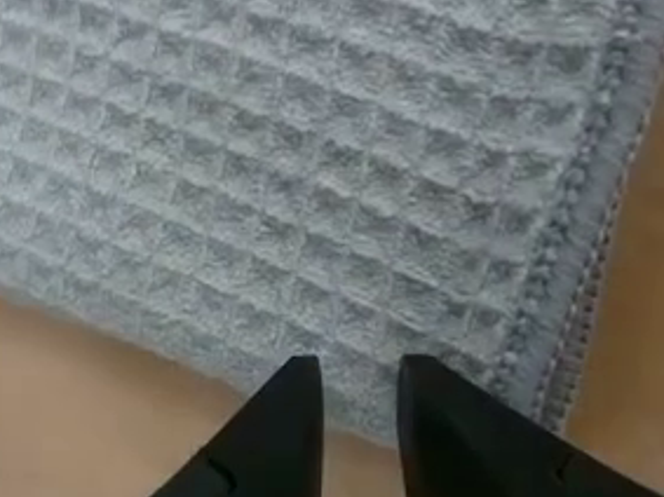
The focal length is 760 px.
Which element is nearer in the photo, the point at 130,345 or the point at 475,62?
the point at 475,62

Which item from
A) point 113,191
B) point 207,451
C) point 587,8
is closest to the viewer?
point 207,451

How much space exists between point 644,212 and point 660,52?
20mm

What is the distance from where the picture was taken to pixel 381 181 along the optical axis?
0.108 m

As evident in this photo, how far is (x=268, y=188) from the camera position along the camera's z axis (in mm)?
114

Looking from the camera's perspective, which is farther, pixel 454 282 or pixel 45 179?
pixel 45 179

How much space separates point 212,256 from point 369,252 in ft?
0.085

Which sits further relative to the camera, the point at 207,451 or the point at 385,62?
the point at 385,62

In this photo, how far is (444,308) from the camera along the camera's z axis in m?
0.107

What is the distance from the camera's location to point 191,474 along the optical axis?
70 millimetres

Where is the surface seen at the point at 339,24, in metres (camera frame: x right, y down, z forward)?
(0.001, -0.031, 0.107)

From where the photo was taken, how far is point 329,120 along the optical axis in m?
0.109

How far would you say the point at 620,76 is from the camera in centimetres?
9.6

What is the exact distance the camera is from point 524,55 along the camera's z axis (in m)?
0.099

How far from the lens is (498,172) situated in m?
0.102

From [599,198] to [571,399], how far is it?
2.8 cm

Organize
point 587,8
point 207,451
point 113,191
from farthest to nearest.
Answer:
point 113,191, point 587,8, point 207,451

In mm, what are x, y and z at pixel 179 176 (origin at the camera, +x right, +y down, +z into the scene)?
(-24, -11, 119)

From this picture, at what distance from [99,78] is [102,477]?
0.071m

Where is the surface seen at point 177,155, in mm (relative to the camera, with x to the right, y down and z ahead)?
(-24, -14, 119)

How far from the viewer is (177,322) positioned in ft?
0.404
